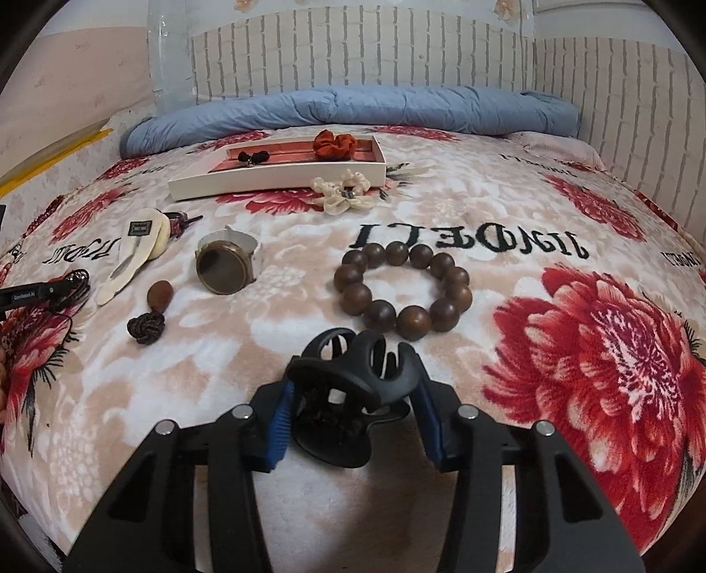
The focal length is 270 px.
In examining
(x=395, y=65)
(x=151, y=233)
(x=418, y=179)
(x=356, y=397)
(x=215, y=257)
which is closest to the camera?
(x=356, y=397)

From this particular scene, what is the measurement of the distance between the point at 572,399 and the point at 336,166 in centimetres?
33.9

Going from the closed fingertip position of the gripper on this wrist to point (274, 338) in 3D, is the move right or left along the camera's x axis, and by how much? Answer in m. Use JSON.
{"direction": "left", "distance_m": 0.046}

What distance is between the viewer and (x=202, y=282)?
18.4cm

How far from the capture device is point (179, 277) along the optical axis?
0.202 meters

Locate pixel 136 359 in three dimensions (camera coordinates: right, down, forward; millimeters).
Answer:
(-137, 44, 126)

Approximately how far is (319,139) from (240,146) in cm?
19.8

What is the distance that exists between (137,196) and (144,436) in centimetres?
52.9

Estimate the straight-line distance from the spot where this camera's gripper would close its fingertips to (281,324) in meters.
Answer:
0.053

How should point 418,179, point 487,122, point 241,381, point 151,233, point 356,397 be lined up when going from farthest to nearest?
point 487,122
point 418,179
point 151,233
point 241,381
point 356,397

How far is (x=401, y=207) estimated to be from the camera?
30.3 cm

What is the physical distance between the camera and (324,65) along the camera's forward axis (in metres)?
0.978

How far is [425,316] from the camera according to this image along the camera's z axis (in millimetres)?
146

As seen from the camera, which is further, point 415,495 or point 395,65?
point 395,65

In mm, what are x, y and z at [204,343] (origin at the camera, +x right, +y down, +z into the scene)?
(-88, 32, 140)

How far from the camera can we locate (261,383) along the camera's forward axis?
12.2 cm

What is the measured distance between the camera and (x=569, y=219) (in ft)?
0.972

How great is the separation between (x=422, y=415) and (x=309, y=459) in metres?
0.051

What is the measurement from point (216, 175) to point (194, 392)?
0.315m

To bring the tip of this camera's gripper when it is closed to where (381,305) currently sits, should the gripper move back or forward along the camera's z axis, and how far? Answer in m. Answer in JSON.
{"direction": "forward", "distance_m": 0.024}

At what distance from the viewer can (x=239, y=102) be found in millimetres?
805

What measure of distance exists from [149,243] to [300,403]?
240mm

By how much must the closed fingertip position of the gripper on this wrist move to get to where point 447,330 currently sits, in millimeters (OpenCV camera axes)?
(52, -12, 20)

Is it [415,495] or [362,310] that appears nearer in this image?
[415,495]

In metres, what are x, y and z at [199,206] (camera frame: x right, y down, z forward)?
(-0.214, -0.114, 0.322)

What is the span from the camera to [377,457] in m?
0.096

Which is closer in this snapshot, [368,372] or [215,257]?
[368,372]
